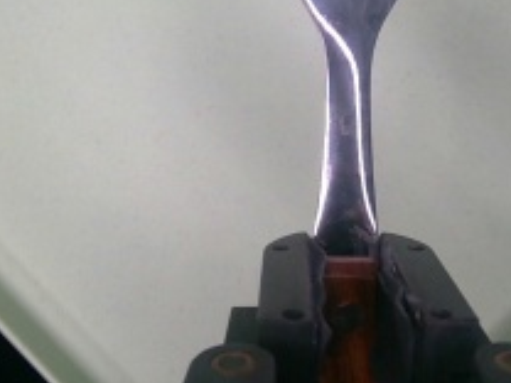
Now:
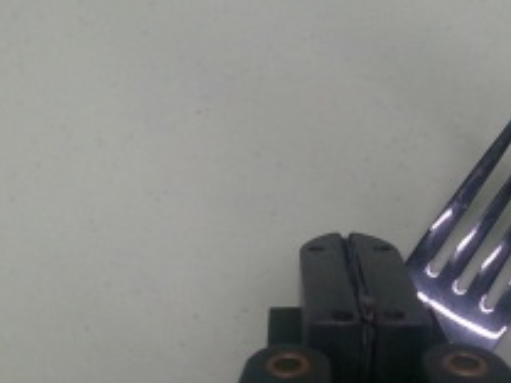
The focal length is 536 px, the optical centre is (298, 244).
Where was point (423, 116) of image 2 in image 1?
out of view
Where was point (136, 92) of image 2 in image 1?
out of view
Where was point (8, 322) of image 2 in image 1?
[242, 95]
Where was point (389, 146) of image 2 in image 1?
out of view
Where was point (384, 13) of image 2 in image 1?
out of view
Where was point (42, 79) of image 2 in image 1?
out of view
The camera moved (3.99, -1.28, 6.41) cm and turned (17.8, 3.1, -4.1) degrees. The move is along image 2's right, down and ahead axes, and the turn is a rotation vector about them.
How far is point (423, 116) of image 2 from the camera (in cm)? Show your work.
Same point in image 1: out of view, so can't triangulate
Depth by eye ~ 12.6 cm
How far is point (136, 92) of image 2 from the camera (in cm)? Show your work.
Same point in image 1: out of view, so can't triangulate
Depth by eye ~ 13.5 cm
